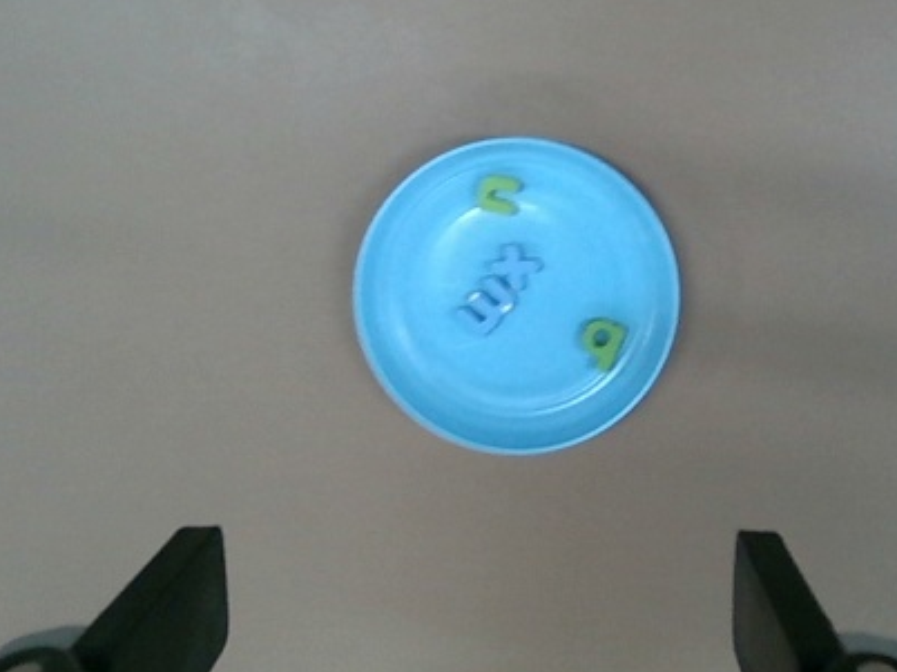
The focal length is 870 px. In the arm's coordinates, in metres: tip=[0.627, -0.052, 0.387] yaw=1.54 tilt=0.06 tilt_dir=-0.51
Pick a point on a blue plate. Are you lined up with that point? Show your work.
Blue plate: at (518, 277)
Spot straight below the gripper: (533, 268)
Gap right in the image ≈ -0.009 m
Gap up in the image ≈ -0.005 m
Image right, in the arm's axes = (cos(yaw), sin(yaw)) = (cos(1.54), sin(1.54)) = (0.031, 1.000)
Image up, in the arm's axes = (-sin(yaw), cos(yaw)) = (-1.000, 0.031)
Move = gap right · image right + gap up · image up = -0.009 · (0.031, 1.000) + (-0.005) · (-1.000, 0.031) = (0.005, -0.009) m
Target = tip + move = (0.627, -0.052) + (0.005, -0.009) = (0.632, -0.061) m
Distance to move = √(0.005² + (-0.009)²) = 0.010 m
Lined up (within 0.02 m)? 0.010 < 0.02, so yes
